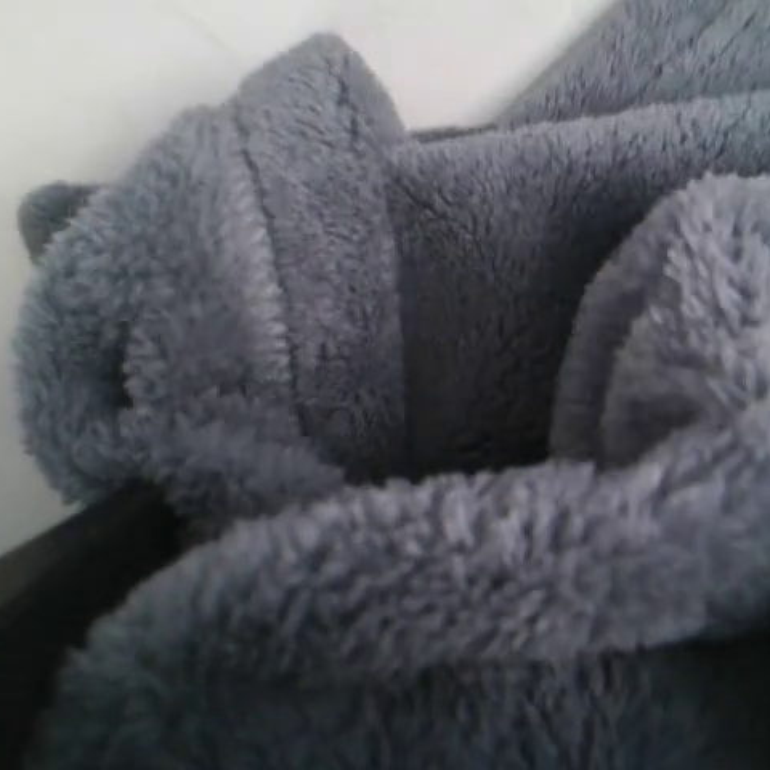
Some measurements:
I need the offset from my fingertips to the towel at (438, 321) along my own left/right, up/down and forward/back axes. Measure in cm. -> left by 0.7, then up by 2.4, then forward by 4.9
